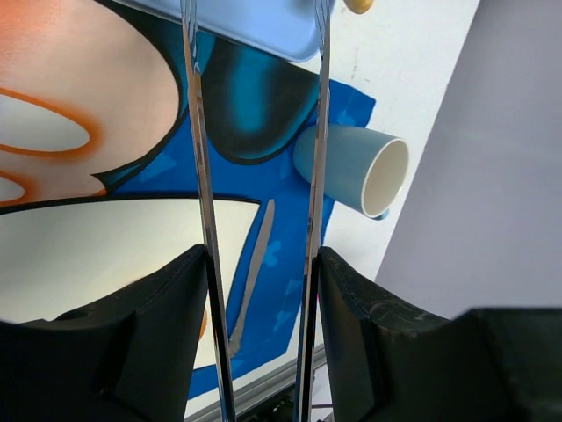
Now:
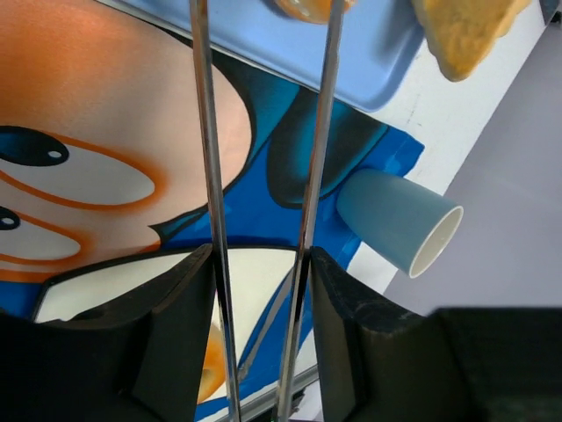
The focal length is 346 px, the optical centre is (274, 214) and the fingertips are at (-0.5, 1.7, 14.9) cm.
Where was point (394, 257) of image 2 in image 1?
[354, 201]
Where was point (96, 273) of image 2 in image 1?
[40, 211]
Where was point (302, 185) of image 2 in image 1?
[248, 141]
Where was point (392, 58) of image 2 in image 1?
[312, 9]
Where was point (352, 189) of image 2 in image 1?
[308, 146]
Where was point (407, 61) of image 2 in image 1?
[329, 11]
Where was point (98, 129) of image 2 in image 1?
[21, 78]
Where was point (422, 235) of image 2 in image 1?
[366, 168]
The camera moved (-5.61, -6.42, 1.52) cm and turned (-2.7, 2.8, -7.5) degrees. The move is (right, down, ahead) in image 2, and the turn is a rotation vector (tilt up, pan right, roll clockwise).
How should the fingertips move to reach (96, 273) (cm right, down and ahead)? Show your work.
Same point in image 1: (40, 211)
Lens distortion: small
With the camera's turn undone = (40, 211) rotated by (2.7, -2.8, 7.5) degrees = (17, 161)
Shift in y = 161 - 273 = -112 px
Pixels from centre = 161 - 214 = -53 px
Depth = (focal length * move down - pixels from centre * move ahead) / shift = (346 * (-6.42) - (-53) * 1.52) / (-112) = (-2221.32 - (-80.56)) / (-112) = -2140.76 / (-112) = 19.1 cm
Right of the camera = (x - centre x) * depth / focal length = (96 - 274) * 19.1 / 346 = -9.8 cm
Down from the camera = (y - centre y) * depth / focal length = (273 - 214) * 19.1 / 346 = 3.3 cm
Offset = (right, down, depth) - fingertips = (-9.8, 3.3, 19.1) - (-0.5, 1.7, 14.9) = (-9.3, 1.6, 4.2) cm
Between the fingers? no
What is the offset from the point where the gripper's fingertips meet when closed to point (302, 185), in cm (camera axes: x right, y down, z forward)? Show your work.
Same point in image 1: (248, 141)
Lens distortion: small
With the camera's turn undone = (248, 141) rotated by (2.7, -2.8, 7.5) degrees = (242, 120)
Shift in y = 120 - 185 = -65 px
Pixels from centre = 120 - 214 = -94 px
Depth = (focal length * move down - pixels from centre * move ahead) / shift = (346 * (-6.42) - (-94) * 1.52) / (-65) = (-2221.32 - (-142.88)) / (-65) = -2078.44 / (-65) = 32.0 cm
Right of the camera = (x - centre x) * depth / focal length = (302 - 274) * 32.0 / 346 = 2.6 cm
Down from the camera = (y - centre y) * depth / focal length = (185 - 214) * 32.0 / 346 = -2.7 cm
Offset = (right, down, depth) - fingertips = (2.6, -2.7, 32.0) - (-0.5, 1.7, 14.9) = (3.1, -4.4, 17.1) cm
Between the fingers? no
